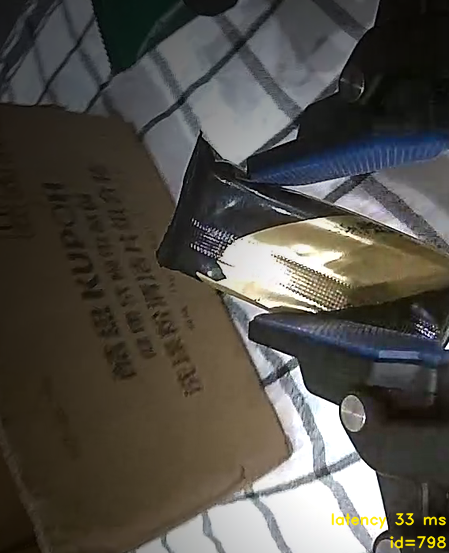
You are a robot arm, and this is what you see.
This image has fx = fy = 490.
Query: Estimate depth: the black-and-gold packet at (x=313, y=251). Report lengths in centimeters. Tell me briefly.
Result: Approximately 11.9 cm.
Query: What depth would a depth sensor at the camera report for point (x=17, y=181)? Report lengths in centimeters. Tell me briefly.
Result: It's 21.0 cm away.
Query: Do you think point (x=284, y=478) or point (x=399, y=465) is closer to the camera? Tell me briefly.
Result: Point (x=399, y=465), I think.
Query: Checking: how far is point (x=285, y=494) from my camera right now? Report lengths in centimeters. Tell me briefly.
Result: Roughly 25.9 cm.
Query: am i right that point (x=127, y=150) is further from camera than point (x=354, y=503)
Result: yes
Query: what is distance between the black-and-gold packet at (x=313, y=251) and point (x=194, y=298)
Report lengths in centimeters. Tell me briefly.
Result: That's roughly 14.7 cm.
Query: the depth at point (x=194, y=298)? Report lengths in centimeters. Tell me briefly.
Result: The depth is 26.0 cm.
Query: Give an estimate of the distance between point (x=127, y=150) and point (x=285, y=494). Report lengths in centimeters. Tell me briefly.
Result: That's roughly 22.5 cm.
